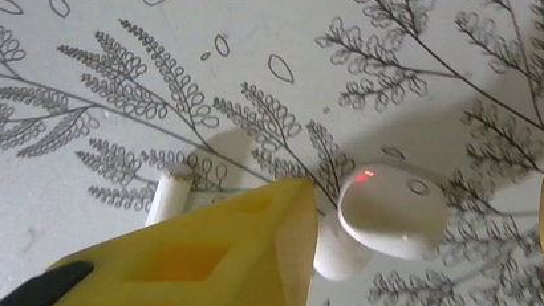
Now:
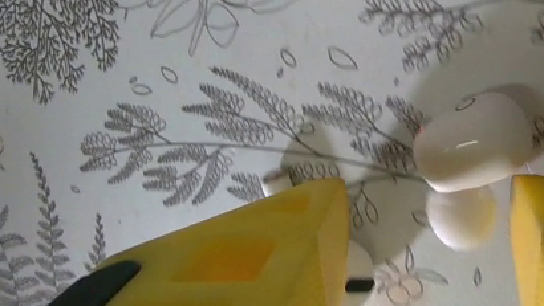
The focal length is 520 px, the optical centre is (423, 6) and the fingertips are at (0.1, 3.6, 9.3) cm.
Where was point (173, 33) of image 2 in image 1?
out of view
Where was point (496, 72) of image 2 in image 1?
[422, 135]
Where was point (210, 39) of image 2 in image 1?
out of view
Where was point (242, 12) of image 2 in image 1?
out of view
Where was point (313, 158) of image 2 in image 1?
[203, 152]
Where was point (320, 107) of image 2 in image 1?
[235, 106]
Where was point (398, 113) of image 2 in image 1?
[315, 138]
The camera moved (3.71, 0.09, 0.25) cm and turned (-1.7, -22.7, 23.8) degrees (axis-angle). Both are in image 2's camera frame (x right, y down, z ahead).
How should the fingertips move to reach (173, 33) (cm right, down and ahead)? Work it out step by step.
Match in image 1: out of view, so can't triangulate
Estimated depth ≈ 12.3 cm
Right of the camera = (x - centre x) · depth / focal length = (173 - 423) · 12.3 / 520 = -5.9 cm
Down from the camera = (y - centre y) · depth / focal length = (33 - 6) · 12.3 / 520 = 0.6 cm
From the fingertips = (right, down, depth) - fingertips = (-5.9, 0.6, 12.3) - (0.1, 3.6, 9.3) = (-6.0, -3.0, 3.0) cm
Would the fingertips close on that exact spot? no
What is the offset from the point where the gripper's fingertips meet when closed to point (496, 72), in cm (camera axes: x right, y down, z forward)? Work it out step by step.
Match in image 1: (422, 135)
Lens distortion: small
Without the rotation = (422, 135) rotated by (1.7, 22.7, -23.8) degrees = (689, 74)
Shift in x = 689 - 496 = 193 px
Pixels from centre = 689 - 423 = 266 px
Depth = (focal length · move right - pixels from centre · move ahead) / shift = (520 · 3.71 - 266 · 0.25) / 193 = (1929.2 - 66.5) / 193 = 1862.7 / 193 = 9.7 cm
Right of the camera = (x - centre x) · depth / focal length = (496 - 423) · 9.7 / 520 = 1.4 cm
Down from the camera = (y - centre y) · depth / focal length = (72 - 6) · 9.7 / 520 = 1.2 cm
From the fingertips = (right, down, depth) - fingertips = (1.4, 1.2, 9.7) - (0.1, 3.6, 9.3) = (1.3, -2.4, 0.4) cm
Would the fingertips close on that exact spot? no
